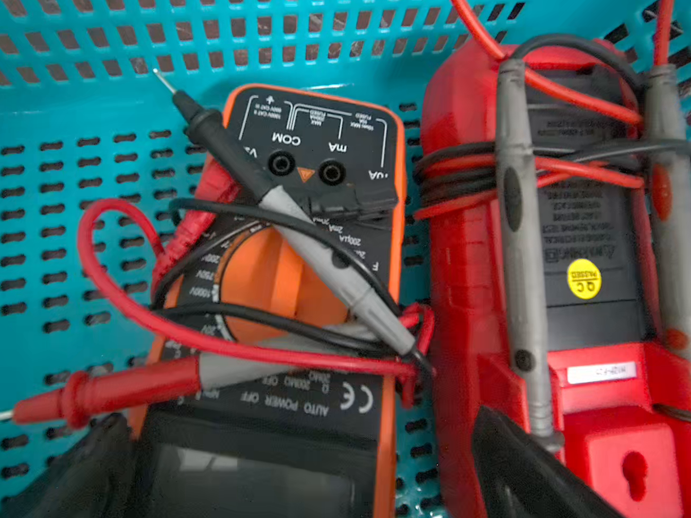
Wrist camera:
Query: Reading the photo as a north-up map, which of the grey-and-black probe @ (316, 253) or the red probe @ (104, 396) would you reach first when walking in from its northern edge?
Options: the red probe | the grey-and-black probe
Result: the grey-and-black probe
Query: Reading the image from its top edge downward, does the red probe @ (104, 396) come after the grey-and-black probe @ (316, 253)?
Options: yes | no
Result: yes
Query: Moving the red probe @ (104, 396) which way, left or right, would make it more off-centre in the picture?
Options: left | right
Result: left
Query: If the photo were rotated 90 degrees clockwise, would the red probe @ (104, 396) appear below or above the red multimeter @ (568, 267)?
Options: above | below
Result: above
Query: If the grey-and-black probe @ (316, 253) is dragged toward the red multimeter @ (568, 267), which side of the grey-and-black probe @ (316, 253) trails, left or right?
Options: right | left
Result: left
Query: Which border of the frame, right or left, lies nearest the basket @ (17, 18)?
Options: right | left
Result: left
